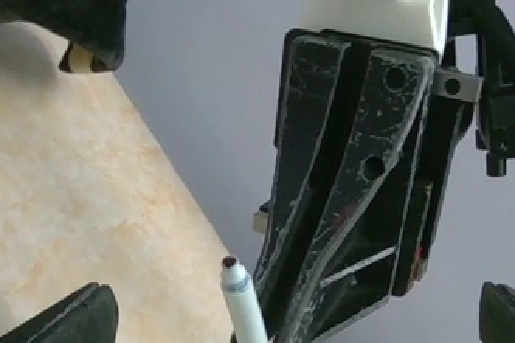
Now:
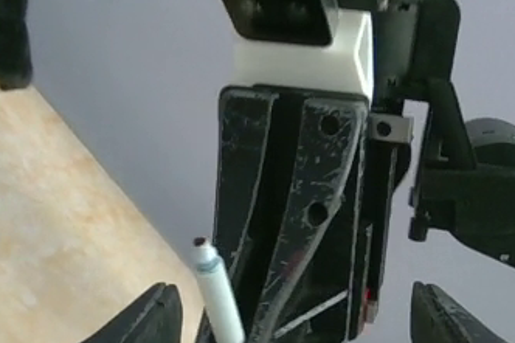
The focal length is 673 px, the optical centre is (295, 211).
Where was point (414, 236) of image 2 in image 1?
moved
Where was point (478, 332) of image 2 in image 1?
on the gripper
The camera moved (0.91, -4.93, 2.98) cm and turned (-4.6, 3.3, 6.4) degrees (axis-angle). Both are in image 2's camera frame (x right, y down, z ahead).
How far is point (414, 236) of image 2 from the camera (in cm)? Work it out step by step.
In image 1: it moved, so can't triangulate
Depth by eye: about 33.2 cm
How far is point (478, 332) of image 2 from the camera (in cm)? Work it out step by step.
In image 1: it moves with the camera, so can't triangulate
Depth by eye: about 10.9 cm
